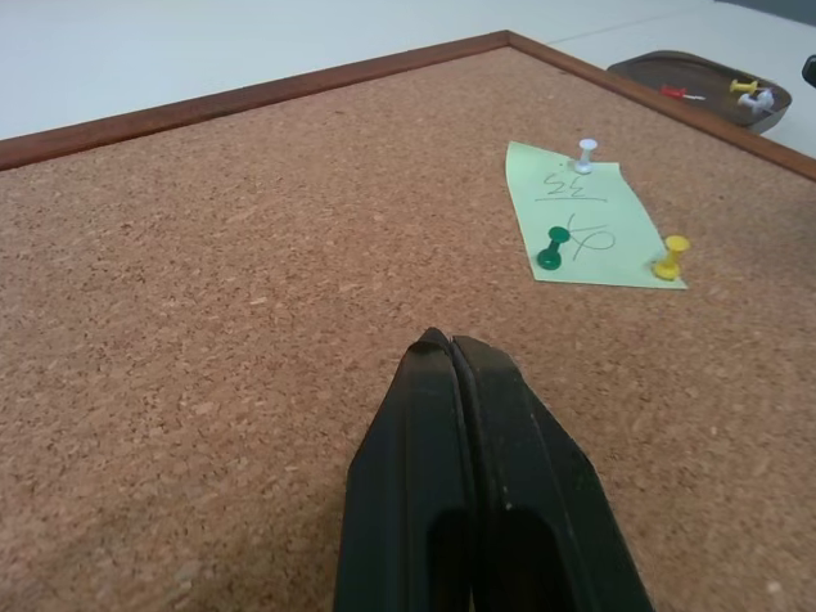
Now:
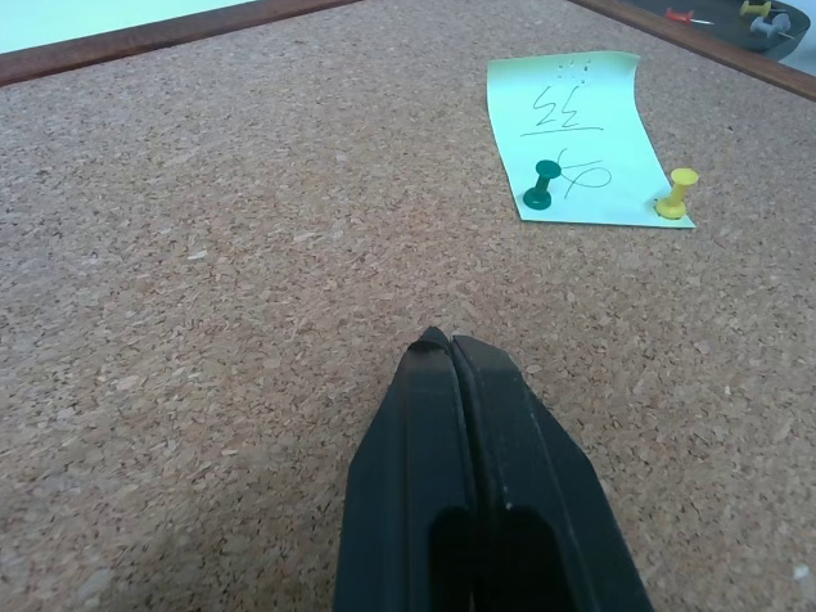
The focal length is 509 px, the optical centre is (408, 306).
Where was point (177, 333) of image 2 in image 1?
[244, 367]
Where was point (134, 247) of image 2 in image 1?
[205, 292]
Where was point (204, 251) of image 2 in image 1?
[264, 297]
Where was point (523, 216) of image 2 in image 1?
[537, 275]
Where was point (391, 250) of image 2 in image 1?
[423, 300]
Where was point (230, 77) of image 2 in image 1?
[281, 144]
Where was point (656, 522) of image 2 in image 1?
[648, 540]
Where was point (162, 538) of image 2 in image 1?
[239, 536]
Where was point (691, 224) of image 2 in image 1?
[684, 285]
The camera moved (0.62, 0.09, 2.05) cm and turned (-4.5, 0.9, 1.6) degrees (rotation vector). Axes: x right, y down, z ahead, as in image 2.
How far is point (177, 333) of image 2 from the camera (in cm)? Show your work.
Same point in image 1: (244, 367)
Lens distortion: small
Without the rotation = (244, 367) rotated by (4.5, -0.9, -1.6) degrees = (237, 332)
Shift in x = 237 − 177 = 60 px
Pixels from centre = 237 − 408 = -171 px
Depth = (focal length × move right − pixels from centre × move ahead) ÷ shift = (509 × 0.62 − (-171) × 2.05) ÷ 60 = (315.58 − (-350.55)) ÷ 60 = 666.13 ÷ 60 = 11.1 cm
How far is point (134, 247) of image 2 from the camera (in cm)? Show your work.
Same point in image 1: (205, 292)
Lens distortion: small
Without the rotation = (205, 292) rotated by (4.5, -0.9, -1.6) degrees = (194, 257)
Shift in x = 194 − 134 = 60 px
Pixels from centre = 194 − 408 = -214 px
Depth = (focal length × move right − pixels from centre × move ahead) ÷ shift = (509 × 0.62 − (-214) × 2.05) ÷ 60 = (315.58 − (-438.7)) ÷ 60 = 754.28 ÷ 60 = 12.6 cm
